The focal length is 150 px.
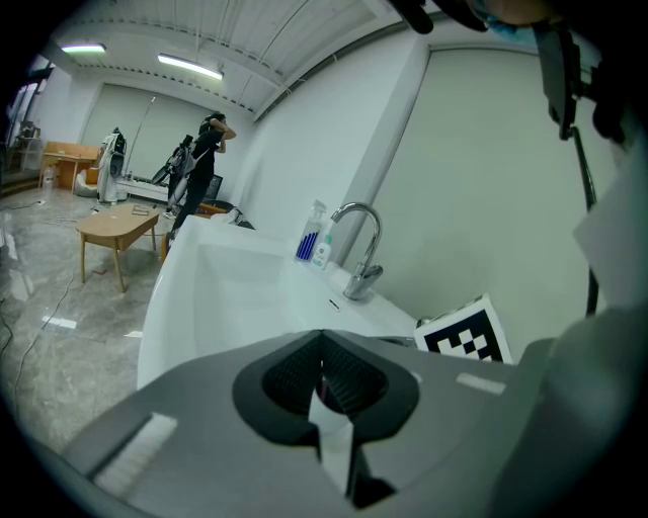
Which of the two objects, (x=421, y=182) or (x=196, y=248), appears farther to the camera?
(x=421, y=182)

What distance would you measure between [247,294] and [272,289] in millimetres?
102

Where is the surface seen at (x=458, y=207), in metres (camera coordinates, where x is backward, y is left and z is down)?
(-0.434, -0.475, -0.183)

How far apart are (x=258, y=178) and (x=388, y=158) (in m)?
1.507

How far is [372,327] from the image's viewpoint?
0.342 meters

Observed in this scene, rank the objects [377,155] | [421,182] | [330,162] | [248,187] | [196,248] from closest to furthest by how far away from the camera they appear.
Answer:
[196,248] → [421,182] → [377,155] → [330,162] → [248,187]

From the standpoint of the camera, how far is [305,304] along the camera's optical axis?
475mm

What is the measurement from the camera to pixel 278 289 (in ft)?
1.816

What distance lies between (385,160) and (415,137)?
19.5 cm

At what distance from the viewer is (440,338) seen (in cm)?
9.3

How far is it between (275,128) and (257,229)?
4.839 ft

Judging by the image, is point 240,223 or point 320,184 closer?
point 320,184

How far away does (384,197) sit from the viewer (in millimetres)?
646

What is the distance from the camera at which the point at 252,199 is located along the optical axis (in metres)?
1.569

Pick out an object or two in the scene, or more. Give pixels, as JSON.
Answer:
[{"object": "person", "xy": [204, 167]}]

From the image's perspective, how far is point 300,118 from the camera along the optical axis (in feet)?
3.702

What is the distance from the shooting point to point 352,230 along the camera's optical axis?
2.342 ft

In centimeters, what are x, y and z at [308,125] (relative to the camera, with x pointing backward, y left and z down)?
(-97.7, 13.9, -104.7)
